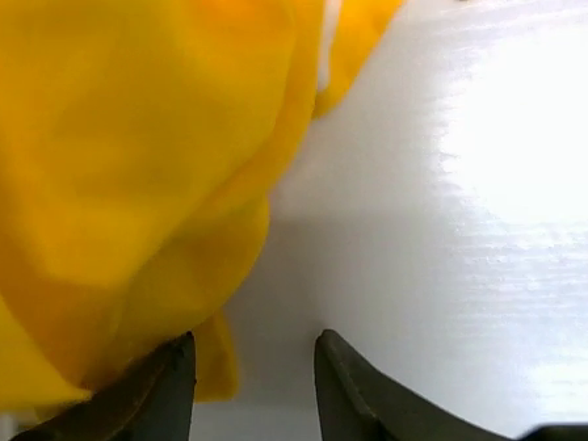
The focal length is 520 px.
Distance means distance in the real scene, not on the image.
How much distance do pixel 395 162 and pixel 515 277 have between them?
45 millimetres

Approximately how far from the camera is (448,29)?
0.14 metres

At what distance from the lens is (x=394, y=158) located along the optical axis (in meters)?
0.14

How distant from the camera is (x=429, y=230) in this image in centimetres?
14.3

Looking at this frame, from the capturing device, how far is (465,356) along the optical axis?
14.6cm

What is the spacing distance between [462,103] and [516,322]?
0.06m

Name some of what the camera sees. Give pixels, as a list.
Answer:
- pillowcase (32,139)

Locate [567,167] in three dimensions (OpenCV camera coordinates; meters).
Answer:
(0.070, -0.013, 0.137)

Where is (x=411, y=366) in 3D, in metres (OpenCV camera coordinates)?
(0.034, 0.042, 0.148)

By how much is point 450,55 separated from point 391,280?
0.198 feet

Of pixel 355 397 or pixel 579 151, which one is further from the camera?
pixel 579 151

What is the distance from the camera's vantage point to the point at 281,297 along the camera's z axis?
0.495 ft

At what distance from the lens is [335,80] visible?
5.41 inches

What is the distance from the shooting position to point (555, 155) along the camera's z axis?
13.6 cm

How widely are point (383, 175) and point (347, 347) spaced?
48mm

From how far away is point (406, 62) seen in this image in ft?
0.45

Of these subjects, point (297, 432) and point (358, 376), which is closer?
point (358, 376)

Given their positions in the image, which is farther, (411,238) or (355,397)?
(411,238)
